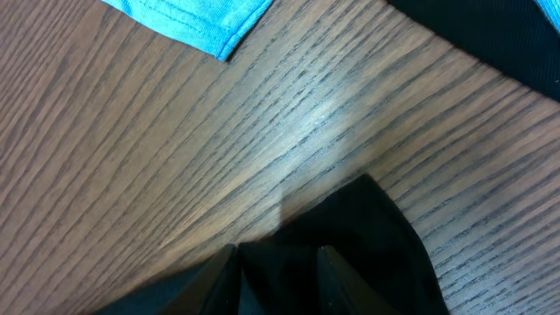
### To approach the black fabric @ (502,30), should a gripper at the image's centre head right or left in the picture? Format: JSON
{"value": "right"}

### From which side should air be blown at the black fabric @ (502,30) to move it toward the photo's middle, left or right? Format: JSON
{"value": "right"}

